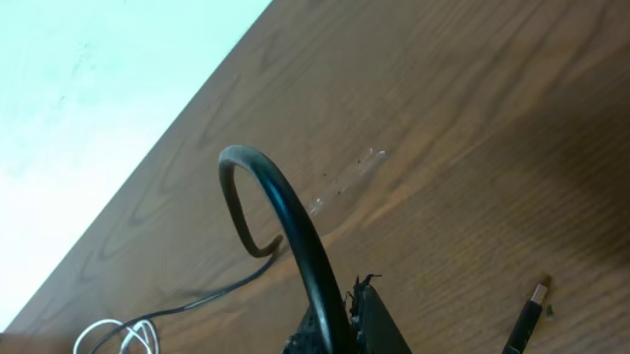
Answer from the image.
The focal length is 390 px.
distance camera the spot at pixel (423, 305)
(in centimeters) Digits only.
23.2
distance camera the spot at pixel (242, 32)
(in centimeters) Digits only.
52.1
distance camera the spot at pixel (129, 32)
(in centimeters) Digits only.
49.4
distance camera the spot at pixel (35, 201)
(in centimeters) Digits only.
67.8
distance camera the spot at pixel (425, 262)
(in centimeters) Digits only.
23.9
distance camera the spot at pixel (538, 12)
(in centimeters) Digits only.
23.4
